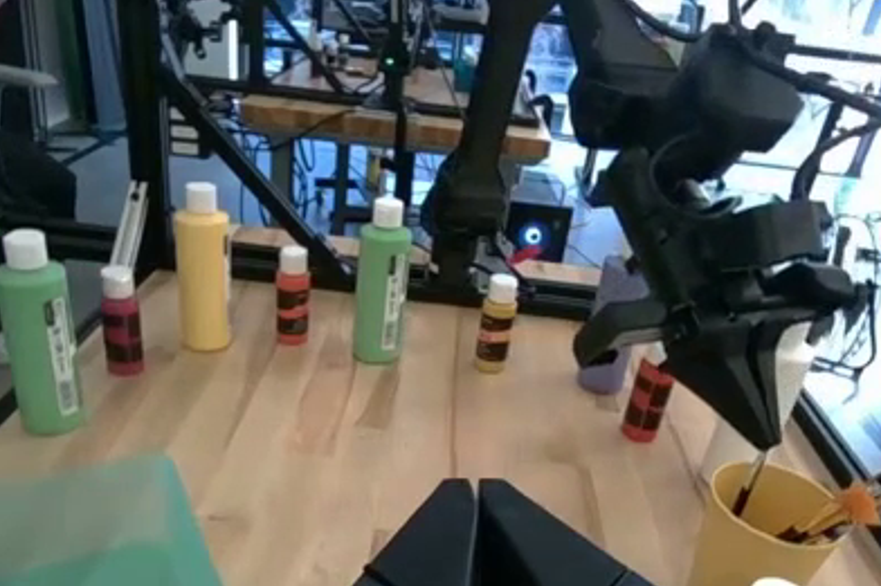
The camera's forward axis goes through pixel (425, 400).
What is the 3D position of the yellow cup relative to the camera, given as x, y, z in mm with axes x right, y down, z forward?

(192, 95, 432)

